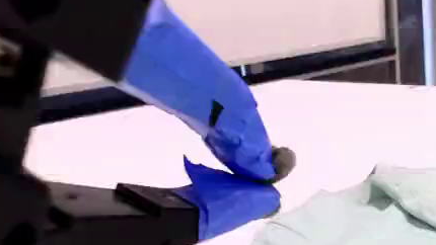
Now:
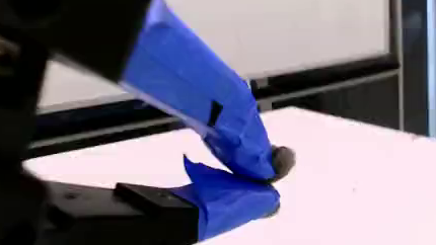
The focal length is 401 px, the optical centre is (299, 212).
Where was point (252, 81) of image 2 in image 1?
[247, 66]
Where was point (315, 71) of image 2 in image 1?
[311, 54]
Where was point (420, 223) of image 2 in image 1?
[421, 138]
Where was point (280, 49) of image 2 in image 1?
[276, 31]
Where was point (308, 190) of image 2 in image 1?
[302, 127]
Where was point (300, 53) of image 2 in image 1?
[296, 35]
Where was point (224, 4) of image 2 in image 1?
out of view
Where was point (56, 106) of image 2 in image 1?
[48, 89]
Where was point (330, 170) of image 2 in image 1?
[325, 113]
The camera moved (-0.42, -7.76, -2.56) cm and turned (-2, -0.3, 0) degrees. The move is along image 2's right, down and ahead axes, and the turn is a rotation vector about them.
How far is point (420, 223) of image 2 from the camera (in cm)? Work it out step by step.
Match in image 1: (421, 138)
Lens distortion: small
Without the rotation = (421, 138) rotated by (2, 0.3, 0) degrees = (424, 123)
Parallax in y = 123 − 223 = -100 px
Pixels from centre = 123 − 212 = -89 px
Depth = (focal length × move down − pixels from centre × move ahead) ÷ parallax = (401 × (-7.76) − (-89) × (-2.56)) ÷ (-100) = (-3111.76 − 227.84) ÷ (-100) = -3339.6 ÷ (-100) = 33.4 cm
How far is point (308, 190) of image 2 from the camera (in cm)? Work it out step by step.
Match in image 1: (302, 127)
Lens distortion: small
Without the rotation = (302, 127) rotated by (2, 0.3, 0) degrees = (304, 112)
Parallax in y = 112 − 190 = -78 px
Pixels from centre = 112 − 212 = -100 px
Depth = (focal length × move down − pixels from centre × move ahead) ÷ parallax = (401 × (-7.76) − (-100) × (-2.56)) ÷ (-78) = (-3111.76 − 256) ÷ (-78) = -3367.76 ÷ (-78) = 43.2 cm
